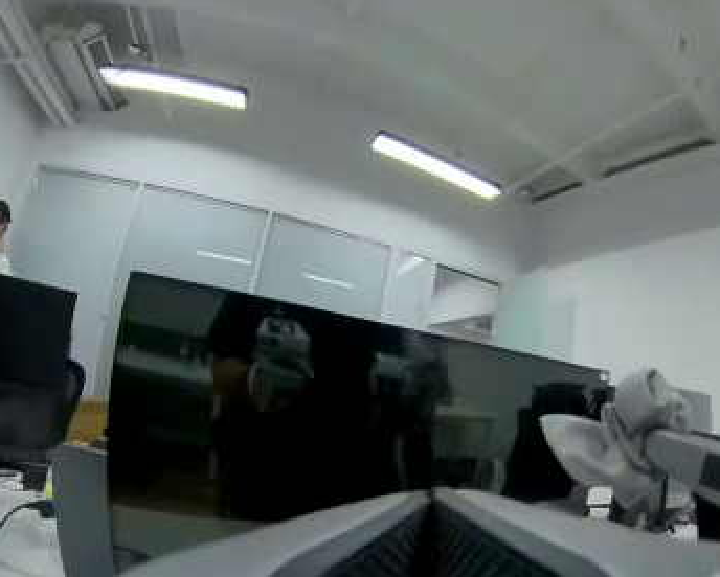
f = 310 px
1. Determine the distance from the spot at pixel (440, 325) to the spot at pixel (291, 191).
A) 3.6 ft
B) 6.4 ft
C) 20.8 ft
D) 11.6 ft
B)
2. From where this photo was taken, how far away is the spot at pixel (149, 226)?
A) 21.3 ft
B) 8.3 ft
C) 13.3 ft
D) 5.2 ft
B)
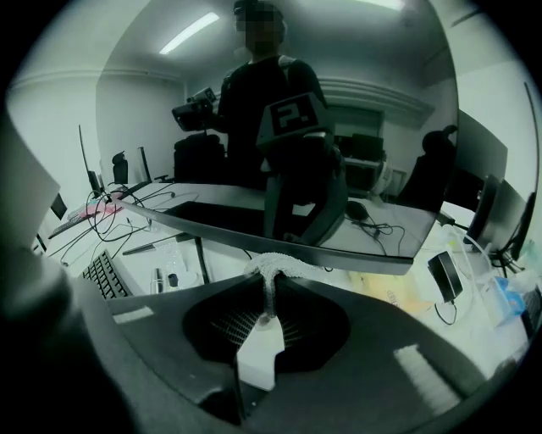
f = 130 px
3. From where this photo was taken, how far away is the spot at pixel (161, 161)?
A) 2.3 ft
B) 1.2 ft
A)
